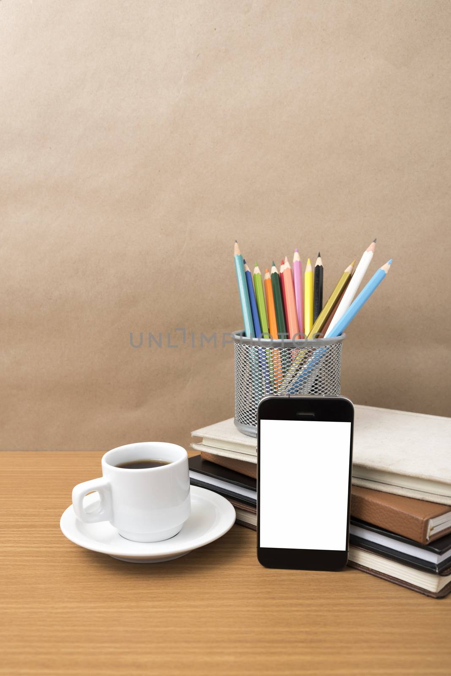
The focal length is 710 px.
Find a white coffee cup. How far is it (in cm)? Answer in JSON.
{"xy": [139, 493], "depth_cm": 45.9}
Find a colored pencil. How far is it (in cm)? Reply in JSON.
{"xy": [353, 285], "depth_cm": 52.9}
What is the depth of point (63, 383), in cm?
69.3
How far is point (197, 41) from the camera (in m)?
0.656
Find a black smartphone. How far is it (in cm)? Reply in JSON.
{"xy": [304, 481], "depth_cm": 46.5}
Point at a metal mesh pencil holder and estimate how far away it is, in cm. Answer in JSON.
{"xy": [282, 372], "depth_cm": 53.1}
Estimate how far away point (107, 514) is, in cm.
47.0
